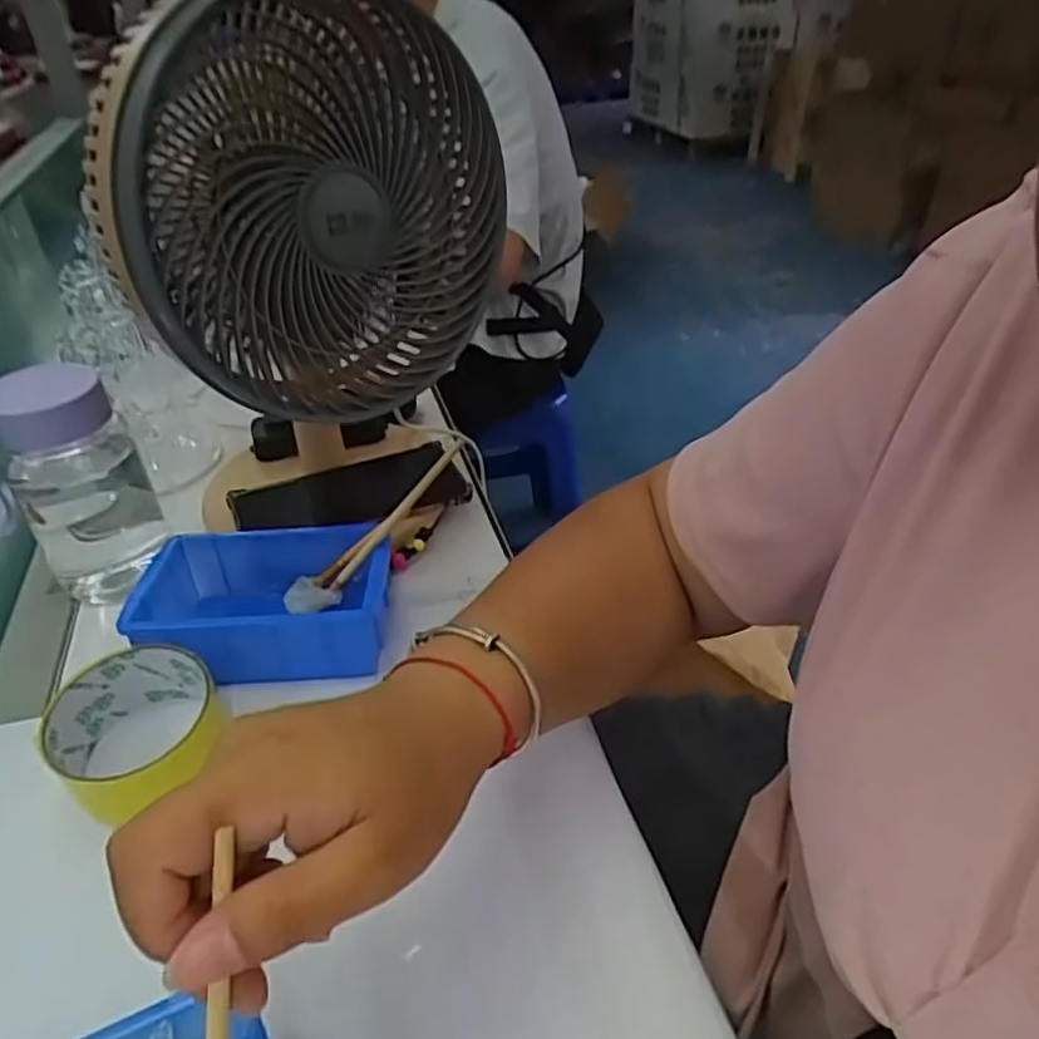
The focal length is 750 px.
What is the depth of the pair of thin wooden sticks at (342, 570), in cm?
47.0
